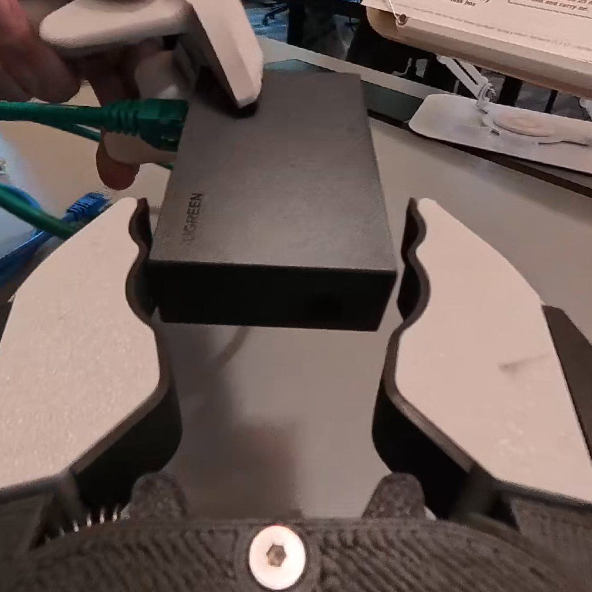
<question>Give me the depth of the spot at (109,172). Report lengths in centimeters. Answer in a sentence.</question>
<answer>The distance from the camera to the spot at (109,172) is 18.7 centimeters.</answer>
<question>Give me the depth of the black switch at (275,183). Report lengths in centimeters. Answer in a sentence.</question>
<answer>The distance from the camera to the black switch at (275,183) is 11.5 centimeters.</answer>
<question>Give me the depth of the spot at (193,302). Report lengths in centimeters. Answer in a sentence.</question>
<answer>The distance from the camera to the spot at (193,302) is 10.8 centimeters.</answer>
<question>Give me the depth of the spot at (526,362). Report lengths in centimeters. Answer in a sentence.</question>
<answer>The distance from the camera to the spot at (526,362) is 8.2 centimeters.</answer>
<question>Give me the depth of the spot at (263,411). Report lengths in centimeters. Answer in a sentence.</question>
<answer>The distance from the camera to the spot at (263,411) is 21.3 centimeters.</answer>
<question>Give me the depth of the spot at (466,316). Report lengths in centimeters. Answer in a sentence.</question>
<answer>The distance from the camera to the spot at (466,316) is 8.9 centimeters.</answer>
